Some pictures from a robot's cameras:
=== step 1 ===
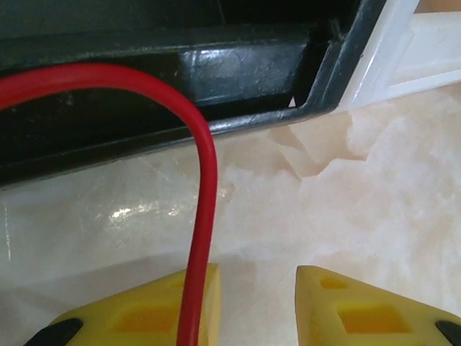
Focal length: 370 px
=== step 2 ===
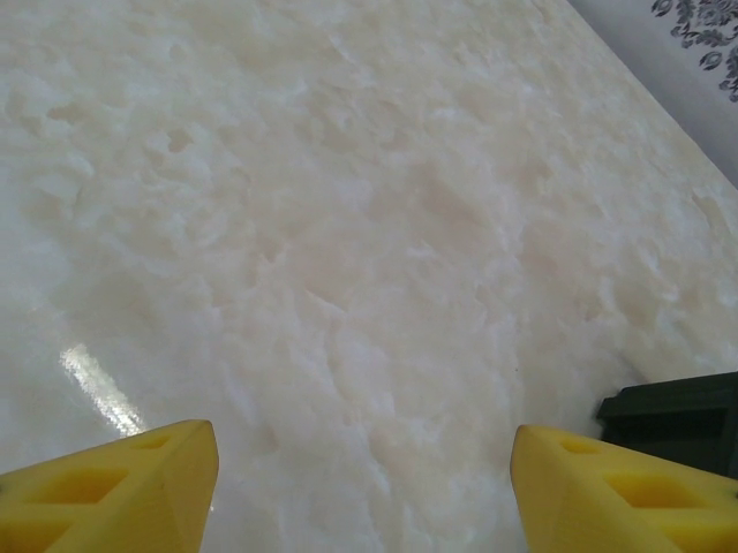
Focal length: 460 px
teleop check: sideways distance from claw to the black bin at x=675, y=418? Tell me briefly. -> Approximately 14.6 cm right.
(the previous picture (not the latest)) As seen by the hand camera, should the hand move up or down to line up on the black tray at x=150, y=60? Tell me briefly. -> Should be up.
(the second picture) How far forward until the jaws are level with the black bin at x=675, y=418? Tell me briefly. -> 9.3 cm forward.
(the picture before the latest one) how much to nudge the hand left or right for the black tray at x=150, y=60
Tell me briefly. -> About 2.0 cm left.
